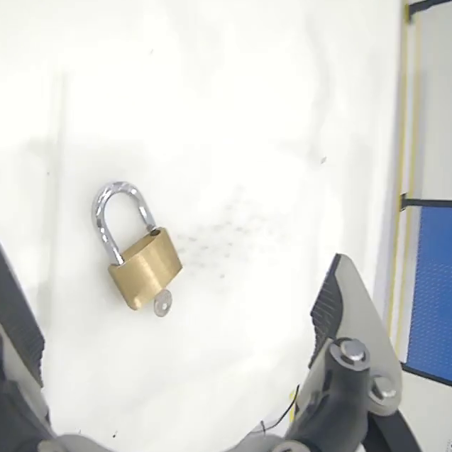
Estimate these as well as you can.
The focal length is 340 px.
Side to side, the width of the brass padlock is about 4.0 centimetres.
The brass padlock is at a depth of 20.8 centimetres.
Between the silver shackle at <120, 187> and the brass padlock at <142, 273>, the distance is 5.3 centimetres.
